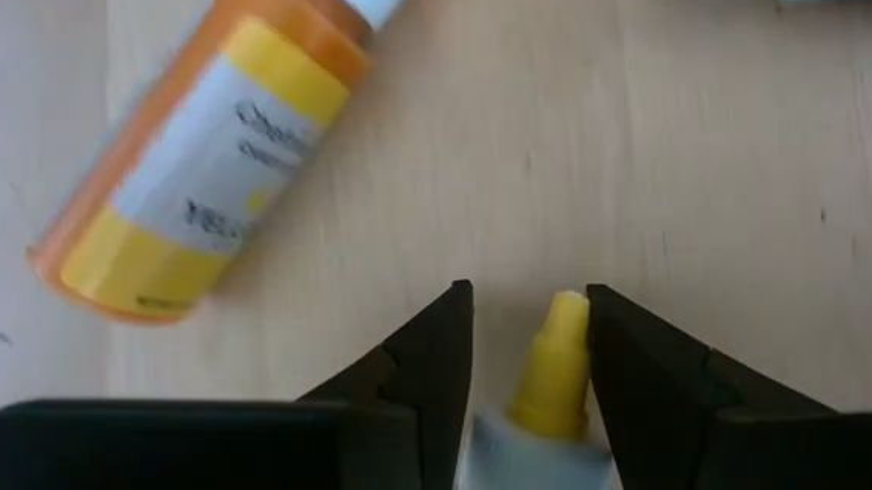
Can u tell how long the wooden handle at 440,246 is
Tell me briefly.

No wooden handle in view, so I can't say.

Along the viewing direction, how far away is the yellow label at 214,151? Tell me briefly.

Looks like 9.7 cm.

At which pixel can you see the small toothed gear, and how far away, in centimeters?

This image doesn't seem to have a small toothed gear in it.

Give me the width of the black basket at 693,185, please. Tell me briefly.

I'd need a view that shows the black basket, and this one doesn't.

